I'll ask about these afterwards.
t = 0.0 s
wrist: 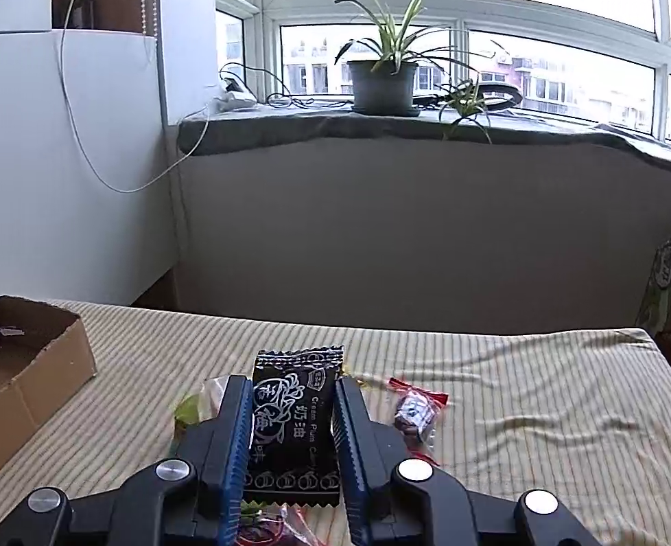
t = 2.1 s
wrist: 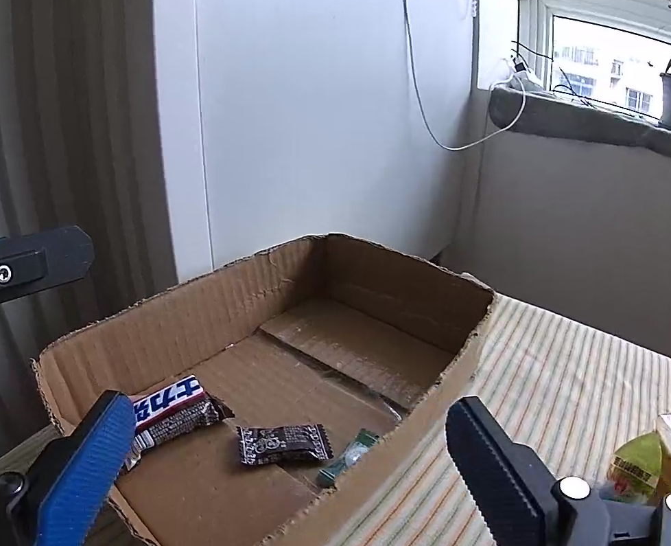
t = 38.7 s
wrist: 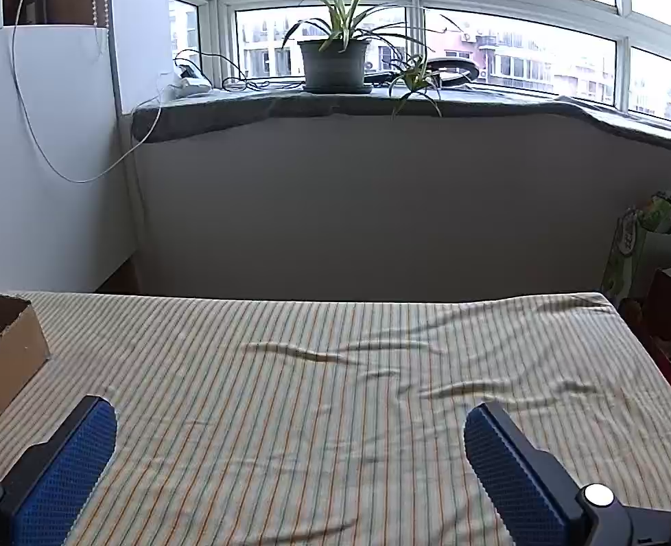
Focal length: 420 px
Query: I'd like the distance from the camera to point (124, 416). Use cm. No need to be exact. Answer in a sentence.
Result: Point (124, 416) is at a depth of 30 cm.
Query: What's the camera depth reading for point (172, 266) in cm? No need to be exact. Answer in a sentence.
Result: The depth of point (172, 266) is 92 cm.
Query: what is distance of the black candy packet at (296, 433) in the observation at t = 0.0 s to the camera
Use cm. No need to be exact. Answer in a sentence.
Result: The distance from the camera to the black candy packet at (296, 433) in the observation at t = 0.0 s comes out to 11 cm.
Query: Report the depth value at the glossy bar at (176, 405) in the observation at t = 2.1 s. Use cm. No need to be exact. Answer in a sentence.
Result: The distance between the lens and the glossy bar at (176, 405) in the observation at t = 2.1 s is 21 cm.
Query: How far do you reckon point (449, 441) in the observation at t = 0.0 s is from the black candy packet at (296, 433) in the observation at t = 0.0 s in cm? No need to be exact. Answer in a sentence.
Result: The vector from point (449, 441) in the observation at t = 0.0 s to the black candy packet at (296, 433) in the observation at t = 0.0 s has a length of 24 cm.
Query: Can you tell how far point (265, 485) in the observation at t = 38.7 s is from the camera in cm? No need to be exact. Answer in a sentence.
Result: The depth of point (265, 485) in the observation at t = 38.7 s is 25 cm.
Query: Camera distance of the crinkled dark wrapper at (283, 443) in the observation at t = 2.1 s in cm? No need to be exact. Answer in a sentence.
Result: The camera sees the crinkled dark wrapper at (283, 443) in the observation at t = 2.1 s at a depth of 22 cm.
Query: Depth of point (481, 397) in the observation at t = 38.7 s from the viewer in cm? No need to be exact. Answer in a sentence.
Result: From the lens, point (481, 397) in the observation at t = 38.7 s is about 33 cm away.
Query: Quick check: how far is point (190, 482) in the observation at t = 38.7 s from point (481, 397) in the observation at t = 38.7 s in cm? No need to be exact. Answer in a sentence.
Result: The direct distance between point (190, 482) in the observation at t = 38.7 s and point (481, 397) in the observation at t = 38.7 s works out to 23 cm.
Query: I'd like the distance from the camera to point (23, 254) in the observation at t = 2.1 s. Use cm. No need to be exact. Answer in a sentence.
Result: The distance between the lens and point (23, 254) in the observation at t = 2.1 s is 10 cm.
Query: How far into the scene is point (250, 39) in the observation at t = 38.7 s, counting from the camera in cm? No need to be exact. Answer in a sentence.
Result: In camera coordinates, point (250, 39) in the observation at t = 38.7 s has a depth of 138 cm.
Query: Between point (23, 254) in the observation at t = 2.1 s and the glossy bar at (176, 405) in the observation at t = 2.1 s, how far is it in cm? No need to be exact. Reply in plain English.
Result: Straight-line distance, the glossy bar at (176, 405) in the observation at t = 2.1 s to point (23, 254) in the observation at t = 2.1 s: 14 cm.
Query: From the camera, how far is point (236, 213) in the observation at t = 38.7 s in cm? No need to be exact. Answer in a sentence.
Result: Measured from the camera, point (236, 213) in the observation at t = 38.7 s is 85 cm away.
